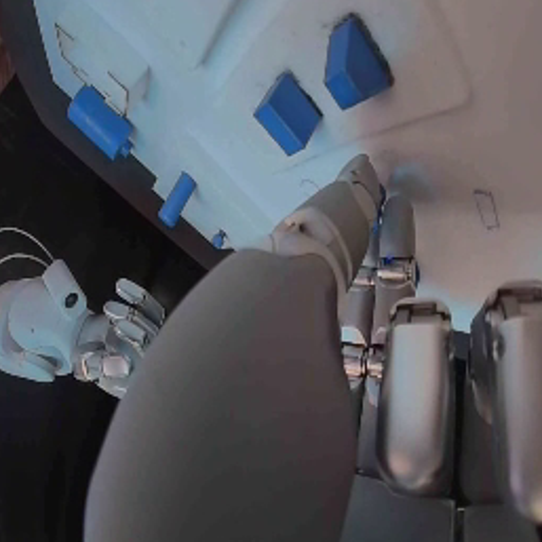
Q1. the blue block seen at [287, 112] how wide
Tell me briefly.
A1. Just about 1.9 cm.

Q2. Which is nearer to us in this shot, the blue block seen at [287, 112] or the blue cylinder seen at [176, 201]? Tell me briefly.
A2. The nearer one is the blue block.

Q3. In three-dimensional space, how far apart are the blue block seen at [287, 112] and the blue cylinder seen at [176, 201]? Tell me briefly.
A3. My estimate is 15.0 cm.

